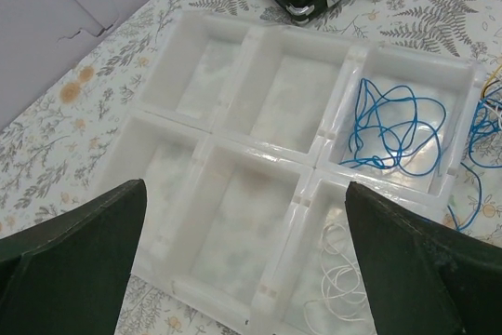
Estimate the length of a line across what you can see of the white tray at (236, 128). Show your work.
Actual span ≈ 34.3 cm
Opposite edges: (219, 321), (332, 35)
Apparent span = √((332 − 219)² + (321 − 35)²) = 308 px
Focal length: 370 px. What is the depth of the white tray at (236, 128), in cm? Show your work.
Depth = focal length × actual span / apparent span = 370 × 34.3 / 308 = 41.2 cm
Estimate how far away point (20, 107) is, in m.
0.609
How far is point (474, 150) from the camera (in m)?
0.392
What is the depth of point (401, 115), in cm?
42.4
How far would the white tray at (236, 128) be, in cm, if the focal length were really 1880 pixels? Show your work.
Depth = focal length × actual span / apparent span = 1880 × 34.3 / 308 = 209.4 cm
